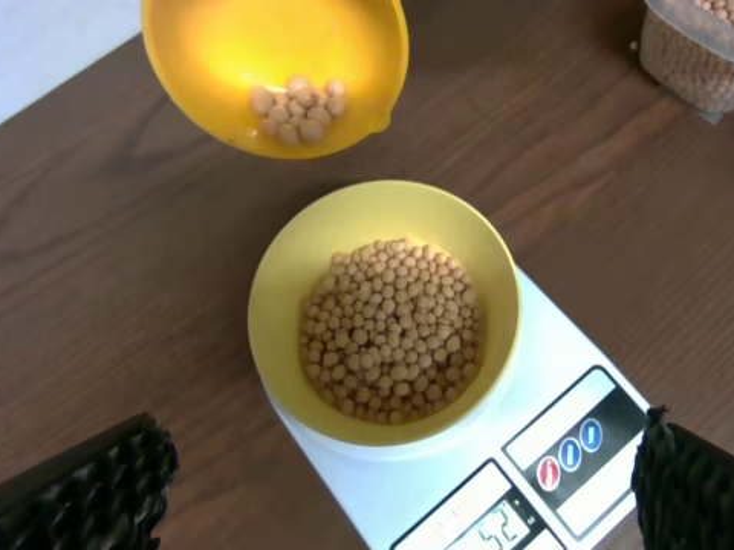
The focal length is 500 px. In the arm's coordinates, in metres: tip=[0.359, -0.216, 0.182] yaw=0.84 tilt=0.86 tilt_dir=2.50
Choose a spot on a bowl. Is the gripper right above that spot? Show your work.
Bowl: at (386, 211)
Where the gripper would land: (438, 472)
Gap right in the image ≈ -0.023 m
Gap up in the image ≈ 0.120 m
Image right, in the arm's axes = (cos(yaw), sin(yaw)) = (cos(0.84), sin(0.84)) = (0.667, 0.745)
Image up, in the arm's axes = (-sin(yaw), cos(yaw)) = (-0.745, 0.667)
Move = gap right × image right + gap up × image up = -0.023 × (0.667, 0.745) + 0.120 × (-0.745, 0.667) = (-0.105, 0.063) m
Goal = tip + move = (0.359, -0.216) + (-0.105, 0.063) = (0.254, -0.153) m
Length of the move = √((-0.105)² + 0.063²) = 0.122 m
Lined up (within 0.02 m)? 0.122 ≥ 0.02, so no
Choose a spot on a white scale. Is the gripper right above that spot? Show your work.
White scale: at (513, 483)
Where the gripper would land: (438, 472)
Gap right in the image ≈ 0.037 m
Gap up in the image ≈ -0.005 m
Image right, in the arm's axes = (cos(yaw), sin(yaw)) = (cos(0.84), sin(0.84)) = (0.667, 0.745)
Image up, in the arm's axes = (-sin(yaw), cos(yaw)) = (-0.745, 0.667)
Move = gap right × image right + gap up × image up = 0.037 × (0.667, 0.745) + (-0.005) × (-0.745, 0.667) = (0.028, 0.024) m
Goal = tip + move = (0.359, -0.216) + (0.028, 0.024) = (0.387, -0.192) m
Length of the move = √(0.028² + 0.024²) = 0.037 m
Lined up (within 0.02 m)? 0.037 ≥ 0.02, so no
